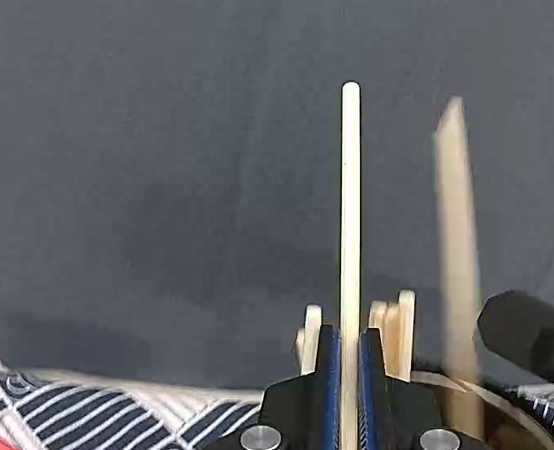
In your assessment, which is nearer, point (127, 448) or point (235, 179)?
point (235, 179)

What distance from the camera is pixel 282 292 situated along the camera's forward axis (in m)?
0.280

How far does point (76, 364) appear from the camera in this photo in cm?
29.8

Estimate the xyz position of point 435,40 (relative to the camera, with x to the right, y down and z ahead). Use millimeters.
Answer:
(70, -84, 208)

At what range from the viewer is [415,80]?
218 mm

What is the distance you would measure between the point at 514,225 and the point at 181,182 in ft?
0.624

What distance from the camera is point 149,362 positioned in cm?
30.2

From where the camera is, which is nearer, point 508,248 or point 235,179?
point 235,179

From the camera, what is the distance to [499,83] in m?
0.222

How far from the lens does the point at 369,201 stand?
0.253 metres

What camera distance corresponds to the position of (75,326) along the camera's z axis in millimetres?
280

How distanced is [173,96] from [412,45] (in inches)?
4.27

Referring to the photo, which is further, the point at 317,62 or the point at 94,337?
the point at 94,337

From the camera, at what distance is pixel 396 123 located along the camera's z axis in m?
0.230

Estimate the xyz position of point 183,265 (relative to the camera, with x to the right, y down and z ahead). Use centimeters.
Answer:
(-5.0, 2.1, 26.3)

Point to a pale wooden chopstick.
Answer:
[351,194]

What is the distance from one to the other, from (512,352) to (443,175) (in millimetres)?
141

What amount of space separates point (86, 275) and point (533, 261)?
0.886 ft

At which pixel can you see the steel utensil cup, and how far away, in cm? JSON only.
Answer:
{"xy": [517, 421], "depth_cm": 14.6}
